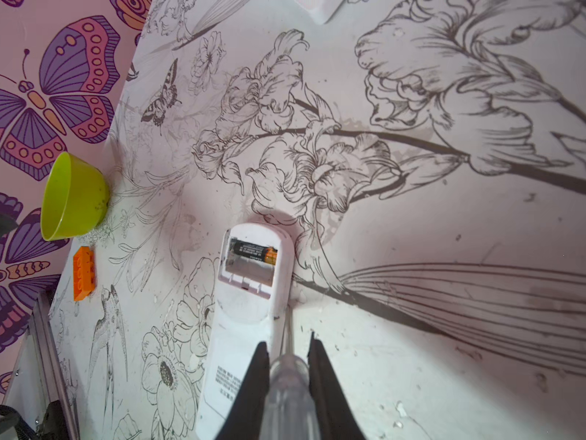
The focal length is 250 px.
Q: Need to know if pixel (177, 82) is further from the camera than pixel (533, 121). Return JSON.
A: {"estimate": true}
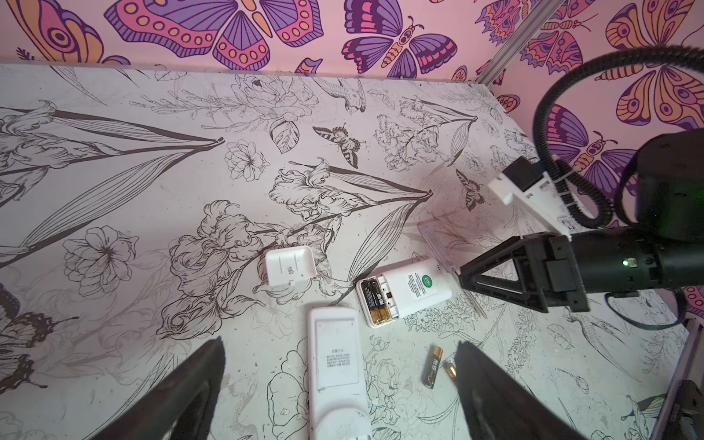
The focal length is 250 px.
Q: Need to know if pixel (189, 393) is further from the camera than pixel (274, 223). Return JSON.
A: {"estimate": false}
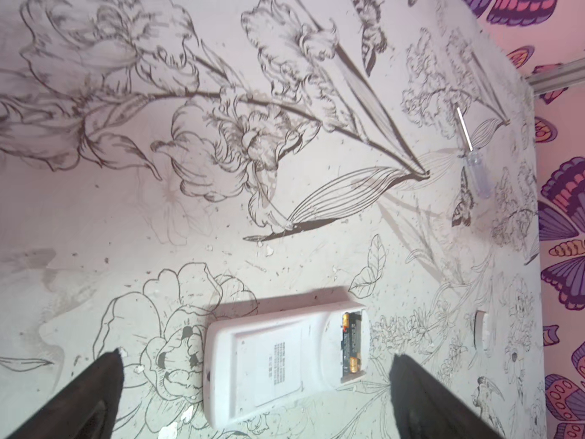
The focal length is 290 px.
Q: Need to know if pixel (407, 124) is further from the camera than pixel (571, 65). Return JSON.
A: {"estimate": false}
